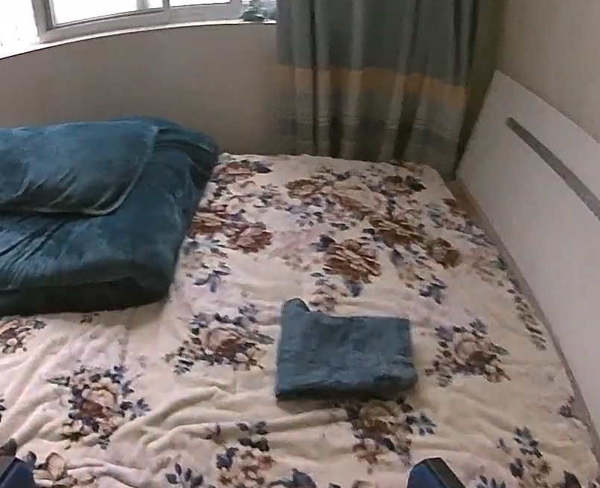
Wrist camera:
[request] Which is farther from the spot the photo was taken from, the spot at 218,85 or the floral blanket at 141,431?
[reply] the spot at 218,85
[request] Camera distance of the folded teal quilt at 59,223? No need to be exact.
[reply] 107 centimeters
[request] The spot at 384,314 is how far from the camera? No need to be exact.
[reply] 104 centimeters
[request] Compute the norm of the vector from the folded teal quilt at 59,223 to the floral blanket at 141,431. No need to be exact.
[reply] 62 centimeters
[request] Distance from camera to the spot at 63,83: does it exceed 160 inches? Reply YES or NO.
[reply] NO
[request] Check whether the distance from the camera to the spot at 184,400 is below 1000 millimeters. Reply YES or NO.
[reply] YES
